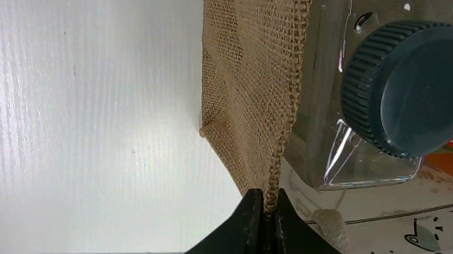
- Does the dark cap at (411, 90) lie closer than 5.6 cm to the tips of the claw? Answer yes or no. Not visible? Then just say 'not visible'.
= No.
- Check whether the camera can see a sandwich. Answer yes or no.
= No.
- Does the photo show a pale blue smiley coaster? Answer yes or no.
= No.
